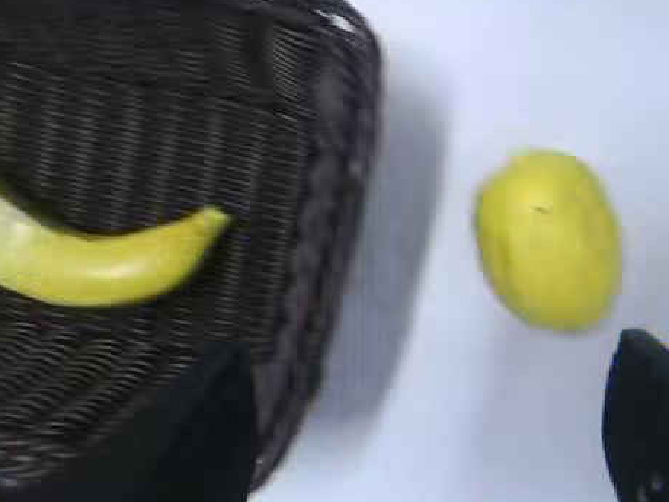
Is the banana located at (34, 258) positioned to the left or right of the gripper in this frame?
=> left
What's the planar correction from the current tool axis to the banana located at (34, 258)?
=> left by 17.3 centimeters and down by 6.4 centimeters
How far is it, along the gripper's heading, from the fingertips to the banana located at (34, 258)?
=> roughly 19.3 centimeters
